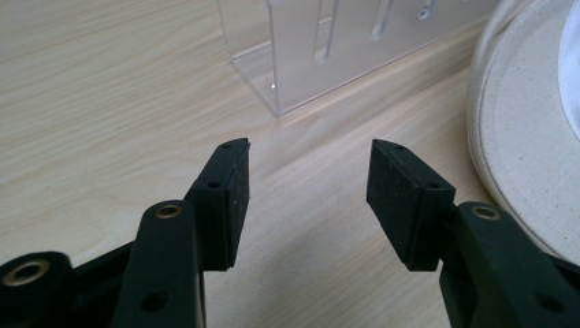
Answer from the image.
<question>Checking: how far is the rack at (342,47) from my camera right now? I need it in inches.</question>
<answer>6.4 inches, roughly.</answer>
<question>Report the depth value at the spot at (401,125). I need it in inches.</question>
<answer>It's 6.9 inches away.</answer>
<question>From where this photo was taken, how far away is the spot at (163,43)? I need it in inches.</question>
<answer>Roughly 8.8 inches from the viewpoint.</answer>
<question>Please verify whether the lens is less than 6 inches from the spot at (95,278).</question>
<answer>yes</answer>
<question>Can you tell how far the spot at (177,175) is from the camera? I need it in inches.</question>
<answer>Estimated at 6.3 inches.</answer>
